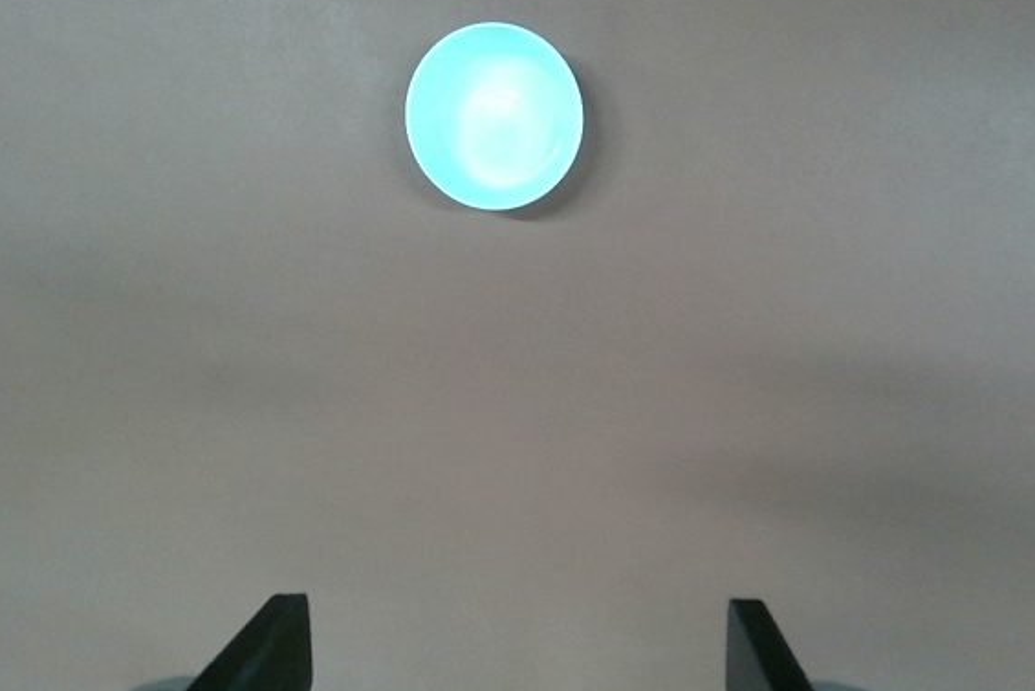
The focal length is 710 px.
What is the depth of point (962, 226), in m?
0.509
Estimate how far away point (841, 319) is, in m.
0.531
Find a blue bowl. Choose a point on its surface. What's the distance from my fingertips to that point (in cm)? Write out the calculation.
Where the fingertips would meet: pixel (525, 614), depth ≈ 16.4 cm
Blue bowl: pixel (491, 101), depth ≈ 50.4 cm
Forward = object depth - fingertip depth = 50.4 - 16.4 = 34.0 cm
Right of the fingertips ≈ -4.7 cm
Down from the fingertips ≈ -24.1 cm
Distance = √(forward² + right² + down²) = √(34.0² + (-4.7)² + (-24.1)²) = 41.9 cm
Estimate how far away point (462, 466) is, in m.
0.581
